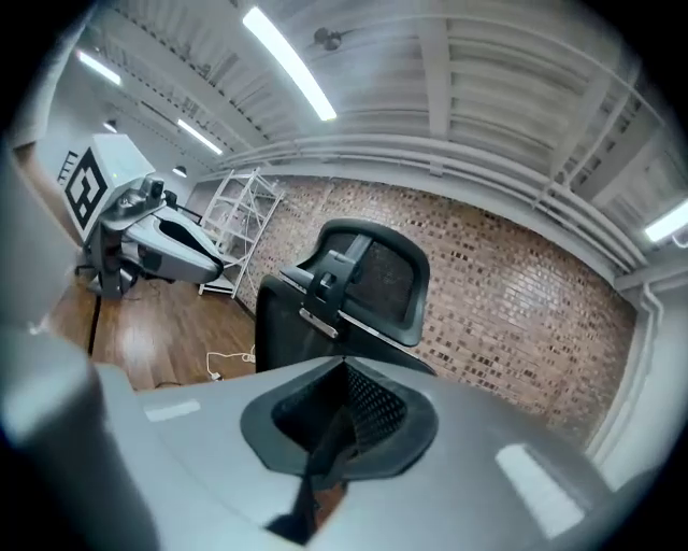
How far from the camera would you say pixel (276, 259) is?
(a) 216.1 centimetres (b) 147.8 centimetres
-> a
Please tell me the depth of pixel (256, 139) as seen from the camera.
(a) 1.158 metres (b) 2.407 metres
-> b
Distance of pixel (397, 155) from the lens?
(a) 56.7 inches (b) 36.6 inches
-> a
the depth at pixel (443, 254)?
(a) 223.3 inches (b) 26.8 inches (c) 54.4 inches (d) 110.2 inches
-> c
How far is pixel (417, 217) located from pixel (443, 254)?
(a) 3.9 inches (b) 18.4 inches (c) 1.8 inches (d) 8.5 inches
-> b
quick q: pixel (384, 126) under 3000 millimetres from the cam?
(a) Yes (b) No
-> a
